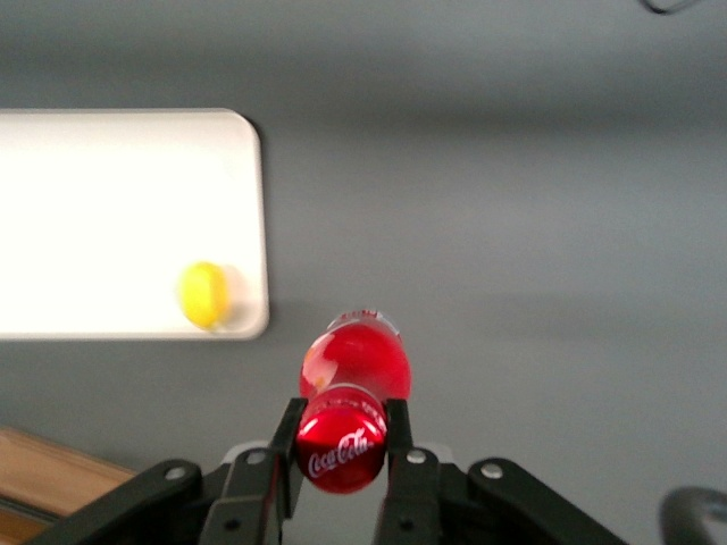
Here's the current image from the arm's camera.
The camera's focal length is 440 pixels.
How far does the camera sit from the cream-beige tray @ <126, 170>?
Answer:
~50.4 cm
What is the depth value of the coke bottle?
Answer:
~13.6 cm
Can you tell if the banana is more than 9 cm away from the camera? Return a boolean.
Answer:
I'd need a view that shows the banana, and this one doesn't.
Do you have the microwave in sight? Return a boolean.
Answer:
false
